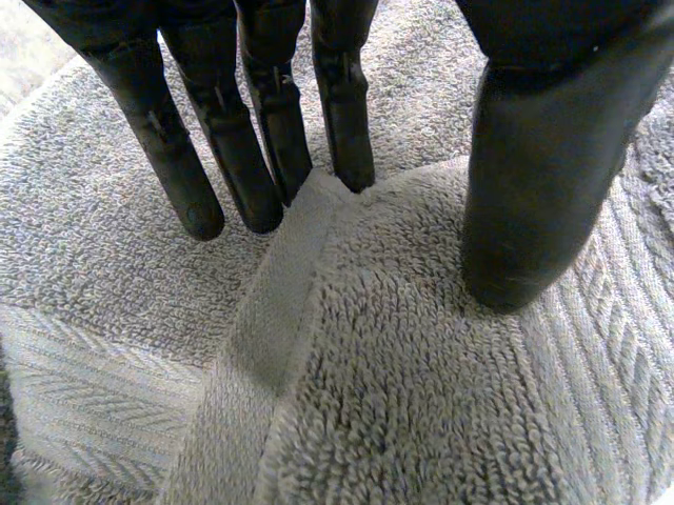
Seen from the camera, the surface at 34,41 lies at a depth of 49.9 cm.
